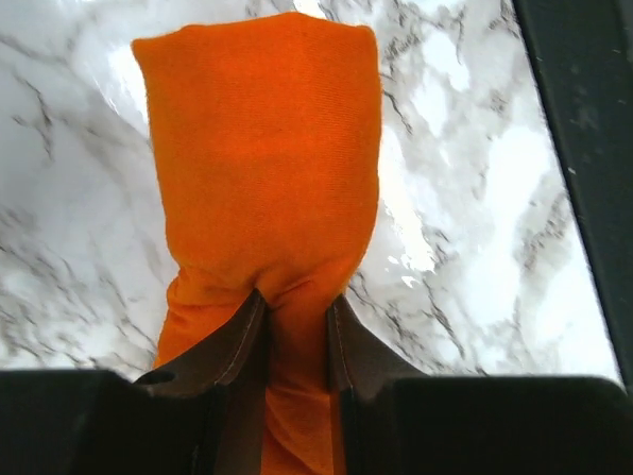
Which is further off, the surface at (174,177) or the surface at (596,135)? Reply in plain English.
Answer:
Of the surface at (174,177) and the surface at (596,135), the camera is farther from the surface at (596,135).
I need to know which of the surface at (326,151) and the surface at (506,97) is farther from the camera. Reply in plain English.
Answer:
In this photo, of the surface at (326,151) and the surface at (506,97), the more distant one is the surface at (506,97).
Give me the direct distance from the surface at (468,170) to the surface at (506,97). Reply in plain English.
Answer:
From the surface at (468,170) to the surface at (506,97) it is 35 mm.
